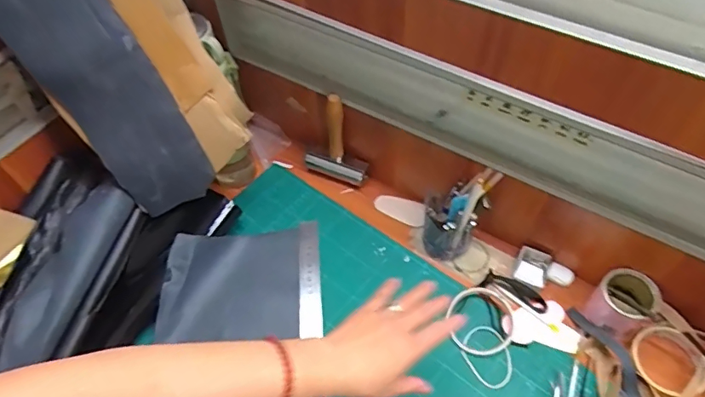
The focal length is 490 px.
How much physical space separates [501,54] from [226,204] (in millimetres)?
422

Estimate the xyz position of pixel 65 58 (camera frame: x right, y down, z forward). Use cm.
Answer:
(-37.3, -18.2, 63.9)

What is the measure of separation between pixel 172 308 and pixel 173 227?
115 mm

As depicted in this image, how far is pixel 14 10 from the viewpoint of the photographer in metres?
0.573

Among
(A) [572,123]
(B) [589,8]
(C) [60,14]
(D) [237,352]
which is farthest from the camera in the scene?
(C) [60,14]

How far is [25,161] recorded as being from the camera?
2.261 feet

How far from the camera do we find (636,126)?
0.479m

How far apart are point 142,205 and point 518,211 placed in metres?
0.536

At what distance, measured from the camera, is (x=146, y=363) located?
0.325 m

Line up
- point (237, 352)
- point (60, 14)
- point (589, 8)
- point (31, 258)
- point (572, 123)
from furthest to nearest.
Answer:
point (31, 258), point (60, 14), point (572, 123), point (589, 8), point (237, 352)

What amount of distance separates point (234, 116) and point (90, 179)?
236 millimetres

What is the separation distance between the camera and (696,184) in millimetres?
504

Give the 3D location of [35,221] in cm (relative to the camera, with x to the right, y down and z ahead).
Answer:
(-45.0, 3.3, 69.7)

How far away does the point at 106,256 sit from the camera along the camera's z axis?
66.5 cm

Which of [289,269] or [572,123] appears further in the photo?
[289,269]

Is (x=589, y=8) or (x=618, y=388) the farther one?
(x=618, y=388)

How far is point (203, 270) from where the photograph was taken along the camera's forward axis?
0.676 m

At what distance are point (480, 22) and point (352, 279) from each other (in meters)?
0.386

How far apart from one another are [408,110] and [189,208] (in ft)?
1.162

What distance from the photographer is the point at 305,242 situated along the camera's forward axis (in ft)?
2.382

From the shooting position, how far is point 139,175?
2.167 ft

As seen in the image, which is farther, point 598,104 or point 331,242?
point 331,242

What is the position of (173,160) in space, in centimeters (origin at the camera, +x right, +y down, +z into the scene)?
(-23.7, -5.0, 65.0)
